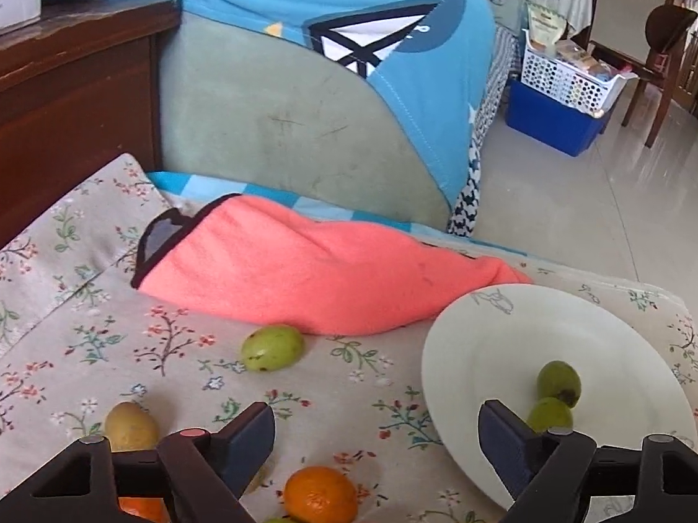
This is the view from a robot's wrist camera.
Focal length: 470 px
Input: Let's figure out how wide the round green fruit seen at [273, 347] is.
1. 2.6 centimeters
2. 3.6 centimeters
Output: 1
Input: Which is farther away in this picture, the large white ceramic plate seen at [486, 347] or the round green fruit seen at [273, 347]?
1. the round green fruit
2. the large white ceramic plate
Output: 2
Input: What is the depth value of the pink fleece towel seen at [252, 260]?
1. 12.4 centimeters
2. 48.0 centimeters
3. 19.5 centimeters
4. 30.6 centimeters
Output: 4
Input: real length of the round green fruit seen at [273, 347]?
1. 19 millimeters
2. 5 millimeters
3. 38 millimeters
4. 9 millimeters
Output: 3
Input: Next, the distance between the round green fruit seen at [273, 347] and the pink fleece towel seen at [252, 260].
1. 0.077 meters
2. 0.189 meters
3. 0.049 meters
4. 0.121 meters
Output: 1
